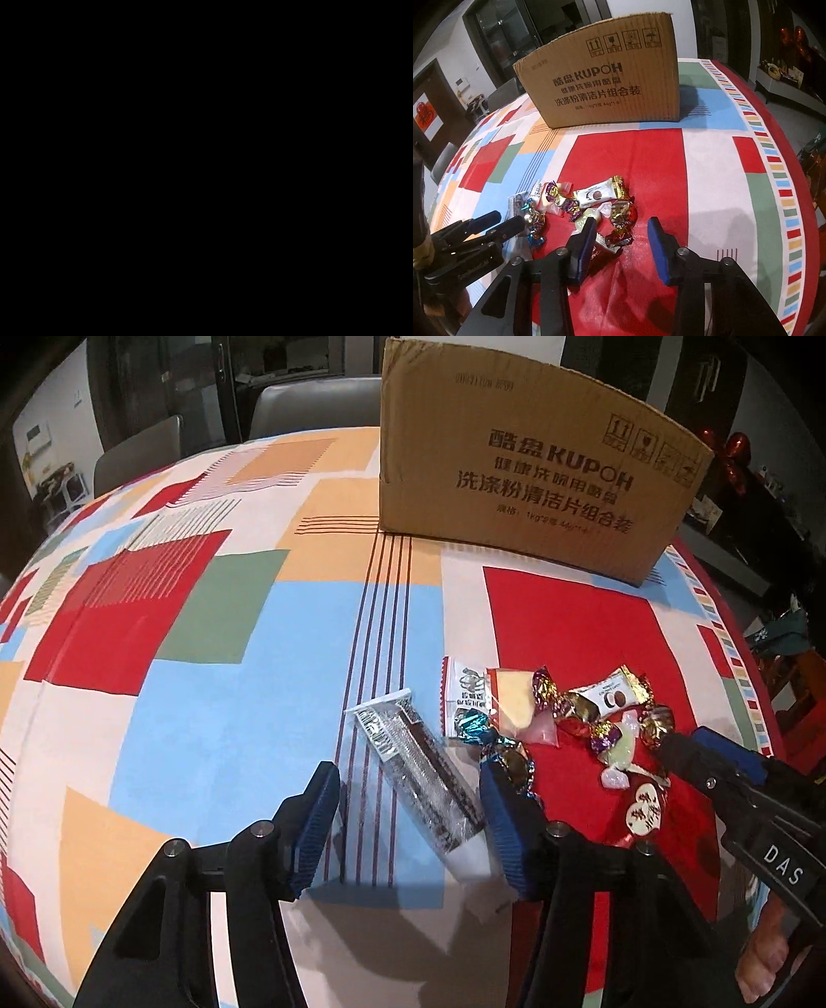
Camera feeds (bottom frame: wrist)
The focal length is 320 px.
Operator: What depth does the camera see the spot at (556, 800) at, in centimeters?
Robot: approximately 13.0 centimeters
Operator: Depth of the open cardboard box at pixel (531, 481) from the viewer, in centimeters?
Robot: approximately 16.4 centimeters
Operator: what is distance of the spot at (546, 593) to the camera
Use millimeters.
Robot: approximately 202 millimeters
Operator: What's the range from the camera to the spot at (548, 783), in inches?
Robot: approximately 5.3 inches
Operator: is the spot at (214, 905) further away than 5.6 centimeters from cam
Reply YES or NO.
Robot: YES
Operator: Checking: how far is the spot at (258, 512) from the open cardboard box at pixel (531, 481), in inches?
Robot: approximately 9.4 inches
